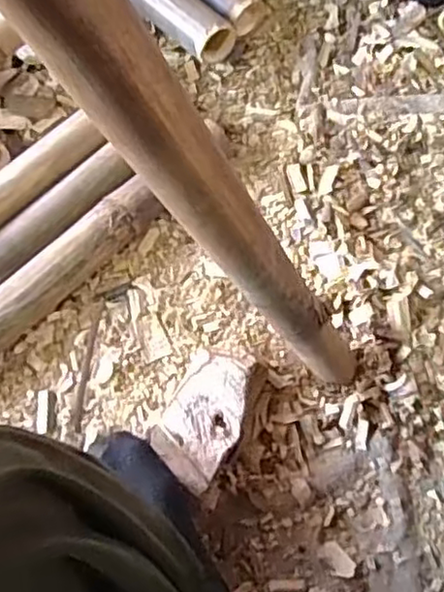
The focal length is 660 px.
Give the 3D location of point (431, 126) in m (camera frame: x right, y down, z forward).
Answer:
(0.249, -0.202, 0.760)

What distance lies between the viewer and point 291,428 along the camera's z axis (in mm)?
675

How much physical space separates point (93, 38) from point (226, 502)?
50.3 centimetres

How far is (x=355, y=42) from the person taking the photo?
0.81m

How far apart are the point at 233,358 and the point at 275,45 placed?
0.42 metres

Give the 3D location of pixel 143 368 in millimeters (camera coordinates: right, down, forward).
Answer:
(-80, 72, 711)

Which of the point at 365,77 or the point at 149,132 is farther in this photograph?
the point at 365,77

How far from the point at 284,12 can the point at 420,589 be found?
0.67 metres

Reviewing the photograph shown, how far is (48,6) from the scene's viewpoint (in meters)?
0.24

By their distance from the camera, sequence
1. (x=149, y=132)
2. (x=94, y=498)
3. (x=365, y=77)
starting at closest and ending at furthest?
1. (x=94, y=498)
2. (x=149, y=132)
3. (x=365, y=77)

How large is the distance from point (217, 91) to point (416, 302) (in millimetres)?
346

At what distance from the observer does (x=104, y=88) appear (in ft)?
0.93

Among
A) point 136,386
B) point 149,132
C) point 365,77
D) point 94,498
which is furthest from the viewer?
point 365,77

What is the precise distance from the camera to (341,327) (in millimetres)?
708

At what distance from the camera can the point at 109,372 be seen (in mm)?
712

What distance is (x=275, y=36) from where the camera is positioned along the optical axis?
2.687 ft

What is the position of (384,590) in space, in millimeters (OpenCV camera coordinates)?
(149, 264, 639)

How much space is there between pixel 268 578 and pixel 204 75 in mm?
555

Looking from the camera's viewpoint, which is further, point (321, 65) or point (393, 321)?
point (321, 65)

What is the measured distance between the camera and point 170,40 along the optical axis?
0.79 meters

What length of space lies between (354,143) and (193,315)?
0.896 ft

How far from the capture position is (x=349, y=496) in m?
0.66
